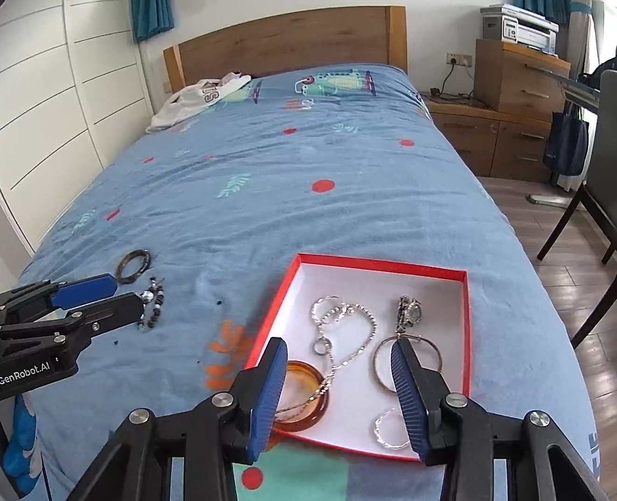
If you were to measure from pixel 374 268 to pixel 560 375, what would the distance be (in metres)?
0.26

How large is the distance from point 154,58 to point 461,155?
7.271 feet

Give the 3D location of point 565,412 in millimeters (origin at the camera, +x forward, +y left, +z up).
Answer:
(169, -261, -164)

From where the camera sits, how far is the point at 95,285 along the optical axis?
0.18 m

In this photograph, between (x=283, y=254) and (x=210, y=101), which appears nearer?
(x=283, y=254)

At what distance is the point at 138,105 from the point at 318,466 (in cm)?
231.8

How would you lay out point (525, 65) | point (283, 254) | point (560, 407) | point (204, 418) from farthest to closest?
1. point (525, 65)
2. point (283, 254)
3. point (560, 407)
4. point (204, 418)

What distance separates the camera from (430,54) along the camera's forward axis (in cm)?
137.4

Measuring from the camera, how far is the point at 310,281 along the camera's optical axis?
0.36 m

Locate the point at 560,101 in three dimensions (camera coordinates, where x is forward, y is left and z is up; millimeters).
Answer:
(1006, -1400, 913)

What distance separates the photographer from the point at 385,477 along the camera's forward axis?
179mm

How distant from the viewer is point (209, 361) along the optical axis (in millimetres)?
297

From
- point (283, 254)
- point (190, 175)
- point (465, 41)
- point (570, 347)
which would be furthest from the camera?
point (465, 41)

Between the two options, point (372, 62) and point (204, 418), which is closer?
point (204, 418)

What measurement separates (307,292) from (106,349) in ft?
1.04

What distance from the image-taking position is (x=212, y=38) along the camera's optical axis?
4.691ft

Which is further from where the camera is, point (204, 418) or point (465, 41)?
point (465, 41)

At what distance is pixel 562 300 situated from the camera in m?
0.77

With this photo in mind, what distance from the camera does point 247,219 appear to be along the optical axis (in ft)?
1.62

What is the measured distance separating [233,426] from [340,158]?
25.12 inches

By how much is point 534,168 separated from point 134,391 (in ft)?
6.66

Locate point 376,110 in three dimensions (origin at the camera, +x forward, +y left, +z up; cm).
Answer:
(95.4, -23.7, 52.1)

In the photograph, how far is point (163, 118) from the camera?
1.35 m
